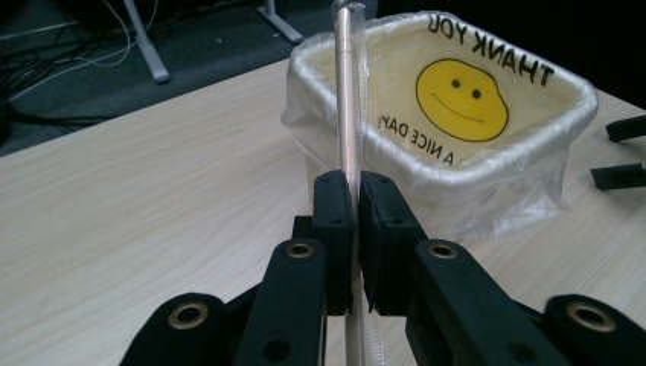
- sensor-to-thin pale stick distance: 119 mm.
